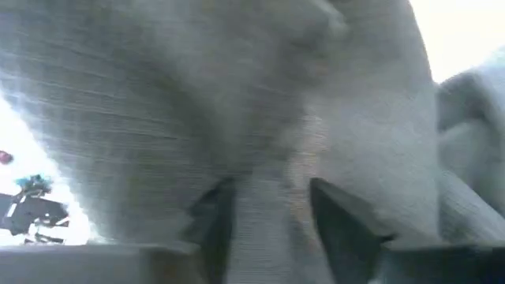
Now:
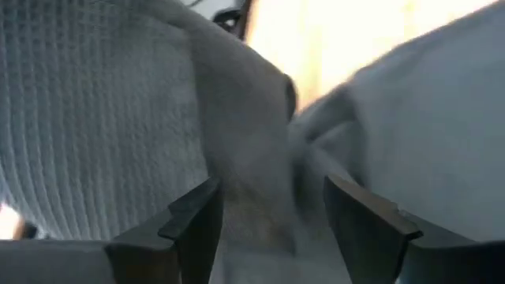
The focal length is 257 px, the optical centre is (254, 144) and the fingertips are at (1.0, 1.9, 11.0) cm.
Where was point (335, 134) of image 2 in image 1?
[454, 138]
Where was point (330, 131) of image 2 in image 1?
[450, 130]
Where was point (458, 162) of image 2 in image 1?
out of view
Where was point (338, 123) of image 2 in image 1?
[459, 121]
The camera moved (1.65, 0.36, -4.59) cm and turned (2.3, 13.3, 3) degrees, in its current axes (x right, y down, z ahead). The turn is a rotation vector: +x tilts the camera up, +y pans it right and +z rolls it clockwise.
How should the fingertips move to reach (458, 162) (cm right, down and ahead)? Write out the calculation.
Match in image 1: out of view, so can't triangulate
Depth by eye ≈ 20.7 cm
Right of the camera ≈ 16.7 cm
Down from the camera ≈ 1.5 cm
Offset = (right, down, depth) - fingertips = (16.7, 1.5, 20.7) - (1.0, 1.9, 11.0) = (15.7, -0.4, 9.7) cm
Is that point where the fingertips would close? no
